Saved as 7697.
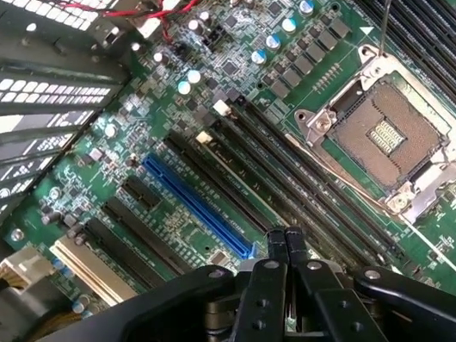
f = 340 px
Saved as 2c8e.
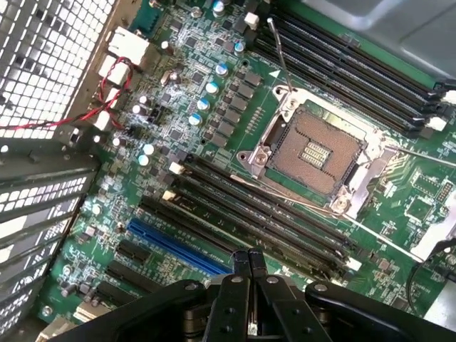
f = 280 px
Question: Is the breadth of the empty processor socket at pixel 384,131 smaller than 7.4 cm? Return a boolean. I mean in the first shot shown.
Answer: True

